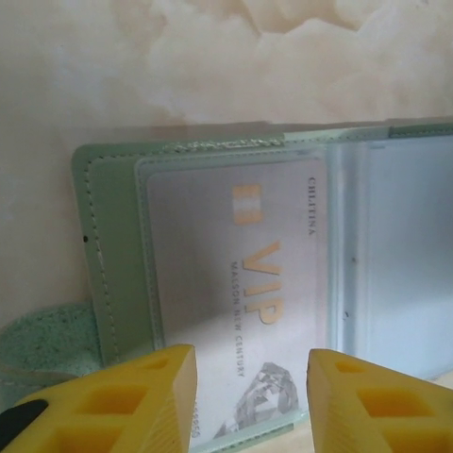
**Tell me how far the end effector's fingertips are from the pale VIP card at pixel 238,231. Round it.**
0.04 meters

